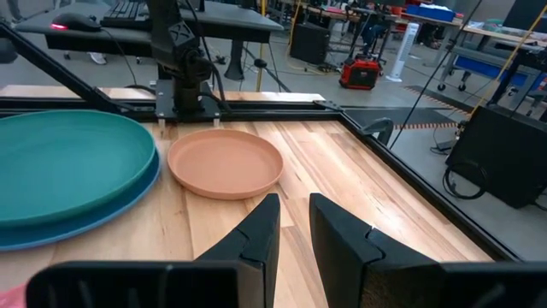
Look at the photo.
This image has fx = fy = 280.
Input: From where this photo was taken, how far away is point (368, 106) in metres? Roughly is fine.
Output: 3.2
Input: From where this photo was taken, how far away is point (431, 219) in metres? Roughly is fine.
Output: 0.4
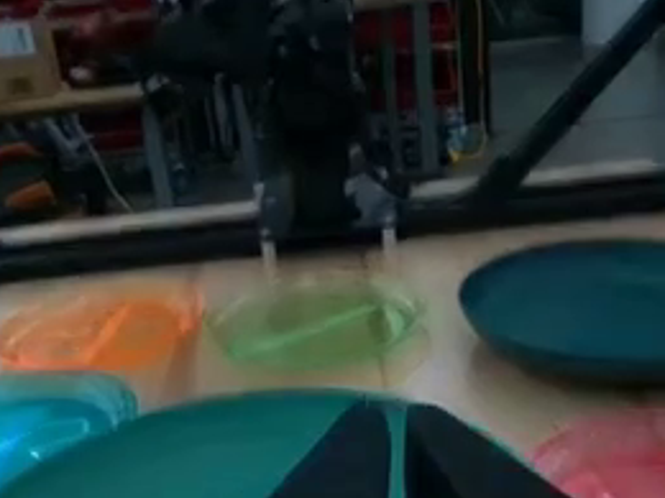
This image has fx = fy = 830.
Input: From where this photo was taken, how far away is point (448, 361) in metres? Roughly is fine.
Output: 0.5
Input: From where this photo was taken, how far away is point (75, 402) in metres? Roughly is fine.
Output: 0.5
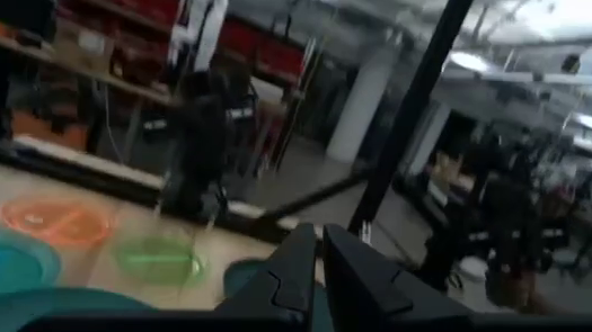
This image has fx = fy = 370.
Input: From where this photo was taken, how far away is point (326, 27) in metres? Roughly is fine.
Output: 4.3
Input: From where this photo was taken, how far away is point (341, 75) in metres? Roughly is fine.
Output: 4.5
